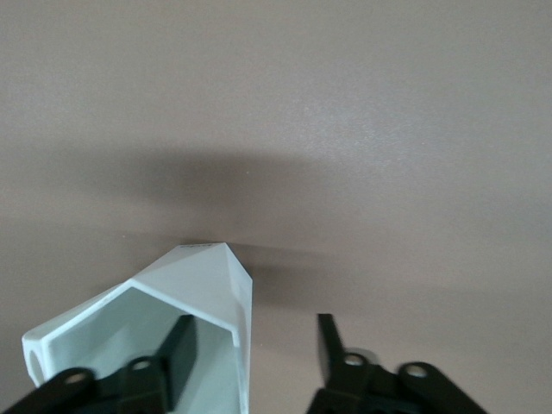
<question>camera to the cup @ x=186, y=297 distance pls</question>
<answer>About 14.3 centimetres.</answer>
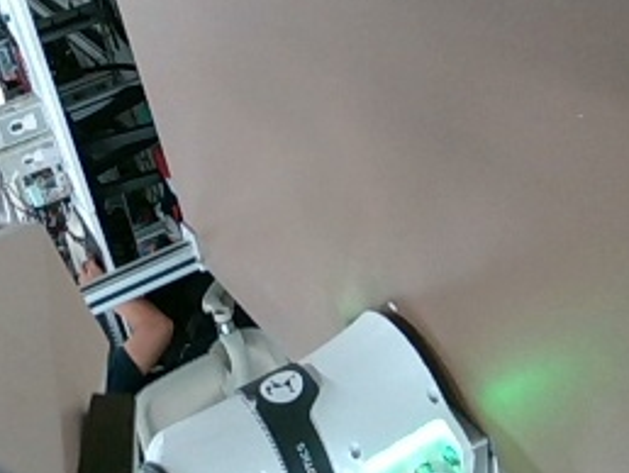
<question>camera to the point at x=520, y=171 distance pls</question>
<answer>About 58.8 centimetres.</answer>
